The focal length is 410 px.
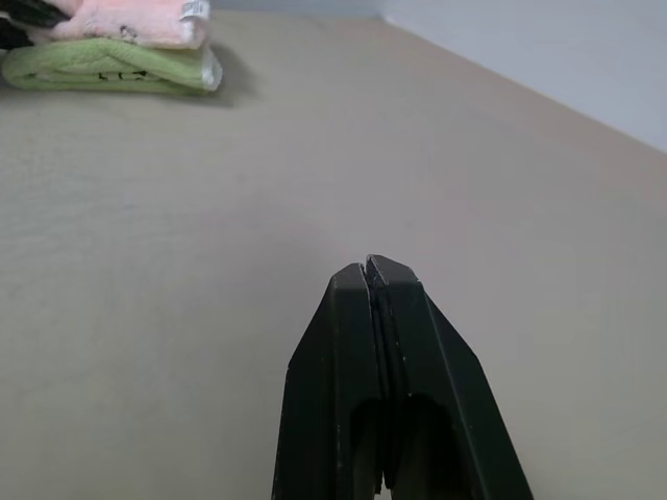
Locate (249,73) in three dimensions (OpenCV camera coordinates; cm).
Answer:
(-8.8, -19.6, 45.7)

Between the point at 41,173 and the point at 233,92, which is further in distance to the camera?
the point at 233,92

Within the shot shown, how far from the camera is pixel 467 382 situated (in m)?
0.06

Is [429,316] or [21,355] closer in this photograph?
[429,316]

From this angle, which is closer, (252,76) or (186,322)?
(186,322)

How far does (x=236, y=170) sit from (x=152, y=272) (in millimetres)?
115

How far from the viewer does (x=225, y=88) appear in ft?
1.35

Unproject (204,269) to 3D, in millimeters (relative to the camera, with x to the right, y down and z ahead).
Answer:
(-63, 10, 209)

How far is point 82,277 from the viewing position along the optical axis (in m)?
0.20

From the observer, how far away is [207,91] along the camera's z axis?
385 mm

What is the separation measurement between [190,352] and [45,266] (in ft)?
0.31

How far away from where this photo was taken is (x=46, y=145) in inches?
10.94

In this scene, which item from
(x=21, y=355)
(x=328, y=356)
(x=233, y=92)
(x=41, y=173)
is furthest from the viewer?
(x=233, y=92)

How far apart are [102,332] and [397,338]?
158mm

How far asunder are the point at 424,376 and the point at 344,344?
13 millimetres

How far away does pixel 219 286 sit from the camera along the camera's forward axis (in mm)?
200

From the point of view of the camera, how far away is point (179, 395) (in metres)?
0.16

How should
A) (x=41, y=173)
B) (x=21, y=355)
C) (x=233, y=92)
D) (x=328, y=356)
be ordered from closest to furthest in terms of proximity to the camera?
1. (x=328, y=356)
2. (x=21, y=355)
3. (x=41, y=173)
4. (x=233, y=92)

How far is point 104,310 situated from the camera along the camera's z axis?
18.5 cm

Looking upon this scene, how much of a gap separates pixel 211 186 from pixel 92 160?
82 mm

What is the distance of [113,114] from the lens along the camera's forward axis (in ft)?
1.09

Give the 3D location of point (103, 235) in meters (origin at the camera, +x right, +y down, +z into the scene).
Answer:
(-0.120, -0.007, 0.218)
